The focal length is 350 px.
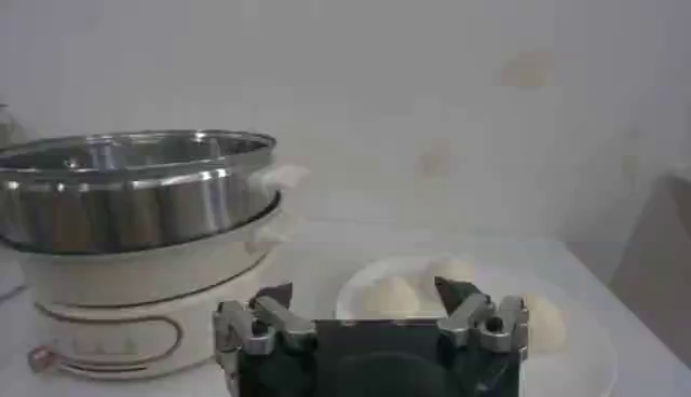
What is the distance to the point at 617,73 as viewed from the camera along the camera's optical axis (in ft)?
2.036

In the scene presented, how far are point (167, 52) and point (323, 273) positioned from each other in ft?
1.974

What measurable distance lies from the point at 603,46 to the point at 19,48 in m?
1.218

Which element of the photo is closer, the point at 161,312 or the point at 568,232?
the point at 161,312

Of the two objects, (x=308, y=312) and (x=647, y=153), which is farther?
(x=647, y=153)

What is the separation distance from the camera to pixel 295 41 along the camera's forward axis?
2.303 feet

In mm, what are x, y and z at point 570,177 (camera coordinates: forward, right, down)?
(685, 437, -52)

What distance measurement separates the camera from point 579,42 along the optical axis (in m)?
0.615

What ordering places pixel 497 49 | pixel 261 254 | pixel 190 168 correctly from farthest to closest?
pixel 497 49 > pixel 261 254 > pixel 190 168

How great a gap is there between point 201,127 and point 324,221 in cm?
35.4

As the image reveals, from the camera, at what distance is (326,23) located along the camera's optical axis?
68.1cm

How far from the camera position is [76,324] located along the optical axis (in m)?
0.318

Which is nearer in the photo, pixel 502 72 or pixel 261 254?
pixel 261 254

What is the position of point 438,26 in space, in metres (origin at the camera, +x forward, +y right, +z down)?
(0.640, 0.166, -0.324)

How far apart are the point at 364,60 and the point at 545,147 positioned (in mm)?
389

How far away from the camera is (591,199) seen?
2.269 feet

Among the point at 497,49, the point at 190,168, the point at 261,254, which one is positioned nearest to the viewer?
the point at 190,168

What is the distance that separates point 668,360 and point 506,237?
335 mm

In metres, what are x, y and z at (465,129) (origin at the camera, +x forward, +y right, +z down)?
(0.689, 0.231, -0.145)

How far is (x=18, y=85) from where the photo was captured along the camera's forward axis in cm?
82.6

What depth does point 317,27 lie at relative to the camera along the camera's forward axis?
68.5cm

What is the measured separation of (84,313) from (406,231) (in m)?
0.541

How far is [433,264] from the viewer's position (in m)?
0.542
